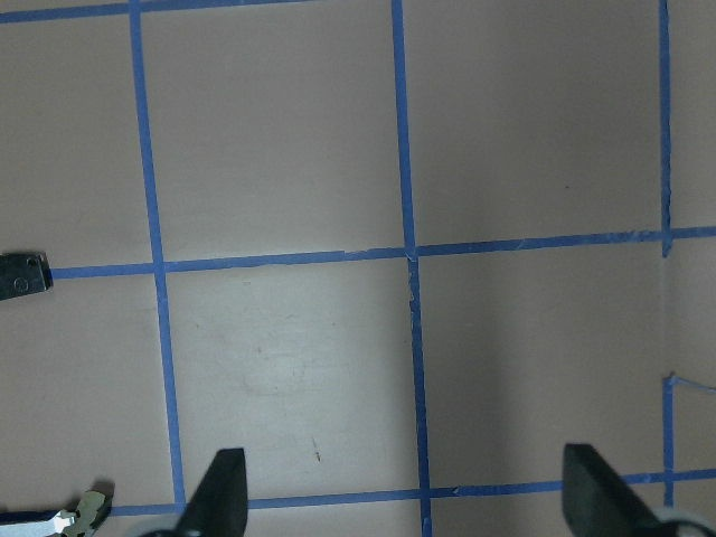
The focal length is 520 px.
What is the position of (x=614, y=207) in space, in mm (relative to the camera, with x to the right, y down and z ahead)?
(240, -60, 490)

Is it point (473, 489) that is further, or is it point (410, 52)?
point (473, 489)

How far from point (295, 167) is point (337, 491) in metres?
0.319

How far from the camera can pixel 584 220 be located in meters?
0.491

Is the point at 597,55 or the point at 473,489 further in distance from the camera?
the point at 473,489

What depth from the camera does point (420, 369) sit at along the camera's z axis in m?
0.503

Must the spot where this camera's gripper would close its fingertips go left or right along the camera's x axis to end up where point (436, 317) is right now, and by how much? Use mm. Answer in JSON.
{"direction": "right", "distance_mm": 60}

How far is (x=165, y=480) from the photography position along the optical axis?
51.2cm

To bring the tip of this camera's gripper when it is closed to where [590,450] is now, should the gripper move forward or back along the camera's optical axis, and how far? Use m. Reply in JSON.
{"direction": "back", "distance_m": 0.021}

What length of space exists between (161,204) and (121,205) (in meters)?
0.038

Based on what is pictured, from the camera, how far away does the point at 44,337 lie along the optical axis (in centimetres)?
49.9

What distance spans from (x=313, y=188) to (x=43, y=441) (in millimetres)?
364

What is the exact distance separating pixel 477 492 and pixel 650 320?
0.238 metres

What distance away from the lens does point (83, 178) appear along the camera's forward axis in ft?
1.597

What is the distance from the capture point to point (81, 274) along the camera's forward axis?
0.495 meters

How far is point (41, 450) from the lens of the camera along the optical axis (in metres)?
0.509

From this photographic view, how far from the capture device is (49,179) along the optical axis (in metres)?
0.487

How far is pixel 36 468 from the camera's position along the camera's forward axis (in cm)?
51.0

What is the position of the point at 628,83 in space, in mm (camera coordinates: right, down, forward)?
(248, -174, 480)

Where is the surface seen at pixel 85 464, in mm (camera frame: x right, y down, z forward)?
(-271, 192, 510)

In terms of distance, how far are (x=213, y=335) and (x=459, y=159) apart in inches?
11.32

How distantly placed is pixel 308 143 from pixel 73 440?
1.210ft

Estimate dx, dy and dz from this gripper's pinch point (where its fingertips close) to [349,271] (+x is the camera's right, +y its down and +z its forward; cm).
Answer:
(-2.3, -5.7, 33.5)

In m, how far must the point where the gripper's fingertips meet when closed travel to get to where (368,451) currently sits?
0.370
